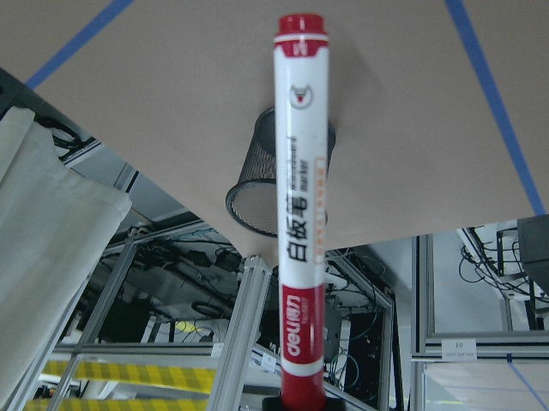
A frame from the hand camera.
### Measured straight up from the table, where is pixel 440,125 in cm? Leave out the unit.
0.0

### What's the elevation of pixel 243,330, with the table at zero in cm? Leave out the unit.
14.4

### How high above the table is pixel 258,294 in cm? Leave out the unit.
8.1

